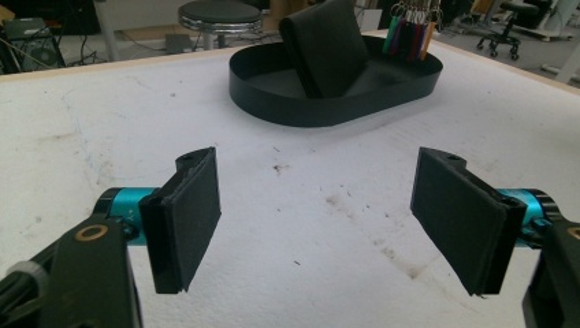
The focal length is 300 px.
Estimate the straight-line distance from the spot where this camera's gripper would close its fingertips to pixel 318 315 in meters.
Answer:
0.077

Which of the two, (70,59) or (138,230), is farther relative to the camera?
(70,59)

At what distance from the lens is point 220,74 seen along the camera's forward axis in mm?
366

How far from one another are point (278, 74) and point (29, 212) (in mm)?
287

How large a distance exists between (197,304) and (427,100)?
0.342m

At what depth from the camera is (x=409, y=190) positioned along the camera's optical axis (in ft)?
0.754

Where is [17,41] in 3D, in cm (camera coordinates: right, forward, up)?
(-109.7, 118.8, 49.3)

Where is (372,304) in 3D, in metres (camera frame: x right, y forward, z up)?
(0.043, 0.155, -0.074)

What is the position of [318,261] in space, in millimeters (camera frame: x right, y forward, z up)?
(16, 173, -57)

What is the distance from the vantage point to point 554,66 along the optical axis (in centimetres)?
281.6

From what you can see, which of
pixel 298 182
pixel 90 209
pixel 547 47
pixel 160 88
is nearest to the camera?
pixel 90 209

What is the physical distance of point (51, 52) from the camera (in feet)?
4.142

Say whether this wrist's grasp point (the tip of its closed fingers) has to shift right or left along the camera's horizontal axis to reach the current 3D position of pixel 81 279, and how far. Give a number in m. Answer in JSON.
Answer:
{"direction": "left", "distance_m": 0.047}

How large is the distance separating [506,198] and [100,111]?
0.312 m

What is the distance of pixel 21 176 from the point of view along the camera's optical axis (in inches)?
7.90

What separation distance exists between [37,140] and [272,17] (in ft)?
9.133

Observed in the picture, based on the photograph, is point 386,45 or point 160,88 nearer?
point 160,88

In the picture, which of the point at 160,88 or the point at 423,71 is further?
the point at 423,71

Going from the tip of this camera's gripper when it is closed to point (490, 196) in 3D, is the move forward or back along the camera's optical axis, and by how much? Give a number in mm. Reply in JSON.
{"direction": "back", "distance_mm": 40}

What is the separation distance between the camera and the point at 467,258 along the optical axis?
0.080 meters

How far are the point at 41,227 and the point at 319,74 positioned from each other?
0.834 feet

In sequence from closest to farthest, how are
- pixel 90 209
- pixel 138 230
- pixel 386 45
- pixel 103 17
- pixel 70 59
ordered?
pixel 138 230 < pixel 90 209 < pixel 386 45 < pixel 103 17 < pixel 70 59

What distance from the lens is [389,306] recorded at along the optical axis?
0.509 ft

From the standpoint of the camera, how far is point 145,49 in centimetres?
203.2

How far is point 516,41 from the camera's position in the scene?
117.09 inches

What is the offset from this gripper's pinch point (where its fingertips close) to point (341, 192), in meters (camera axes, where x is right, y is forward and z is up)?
(0.028, 0.108, -0.013)
